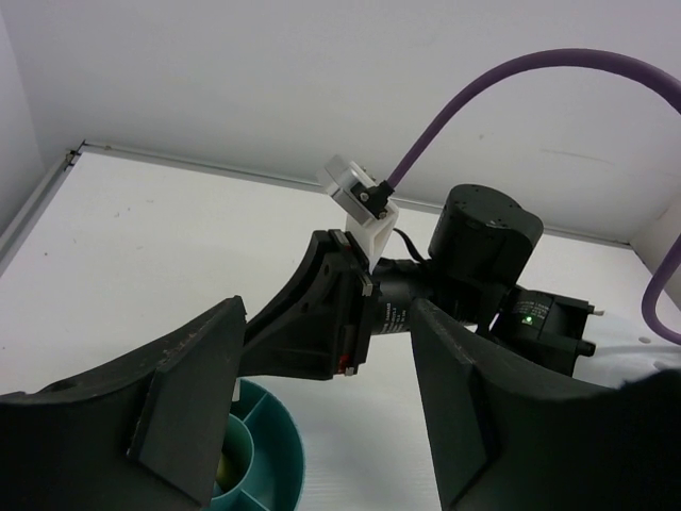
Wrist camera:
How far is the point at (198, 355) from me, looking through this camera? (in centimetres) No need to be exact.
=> 10 centimetres
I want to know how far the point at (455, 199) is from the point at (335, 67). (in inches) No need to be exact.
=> 18 inches
